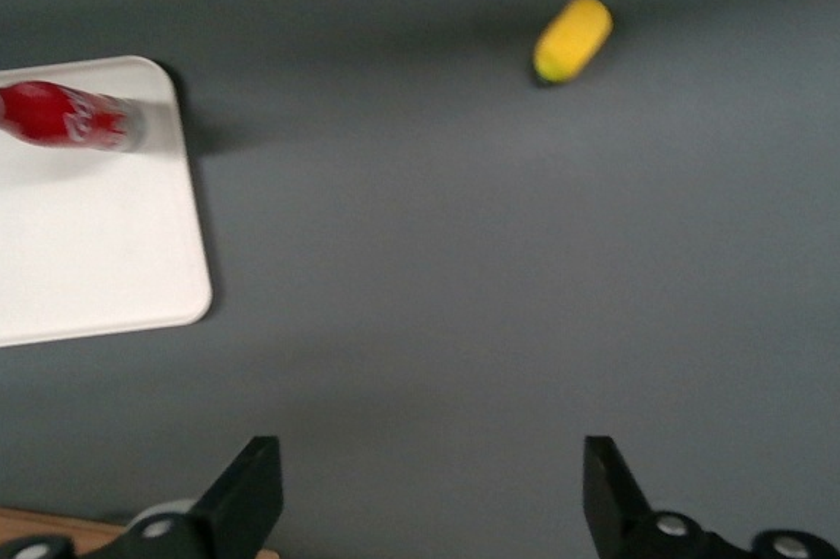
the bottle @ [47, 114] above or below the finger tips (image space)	Above.
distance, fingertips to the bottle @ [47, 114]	44.3 cm.
